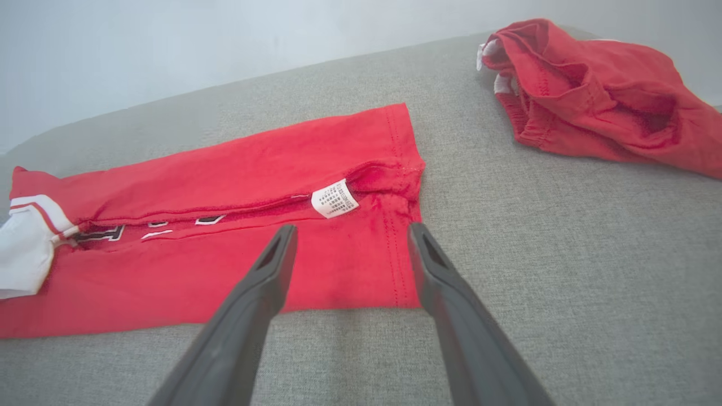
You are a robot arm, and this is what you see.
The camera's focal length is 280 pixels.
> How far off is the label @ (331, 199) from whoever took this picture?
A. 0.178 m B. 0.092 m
A
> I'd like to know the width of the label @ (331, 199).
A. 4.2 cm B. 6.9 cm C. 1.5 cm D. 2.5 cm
D
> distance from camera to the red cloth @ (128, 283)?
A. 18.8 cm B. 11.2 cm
A
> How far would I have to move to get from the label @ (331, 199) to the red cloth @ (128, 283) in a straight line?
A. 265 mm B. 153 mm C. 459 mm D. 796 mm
B
